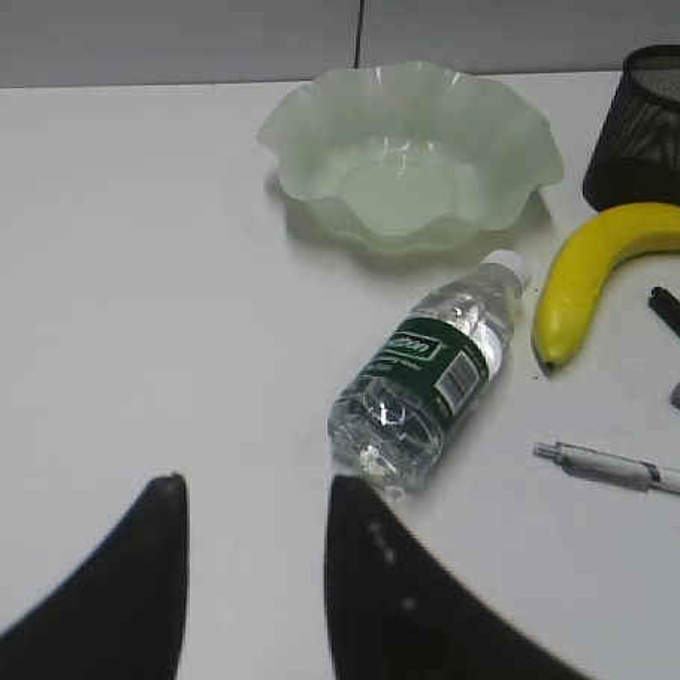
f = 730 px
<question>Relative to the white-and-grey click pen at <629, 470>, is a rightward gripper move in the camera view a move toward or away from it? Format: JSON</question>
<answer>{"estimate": "toward"}</answer>
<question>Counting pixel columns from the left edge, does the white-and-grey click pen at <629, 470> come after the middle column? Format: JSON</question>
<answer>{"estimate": "yes"}</answer>
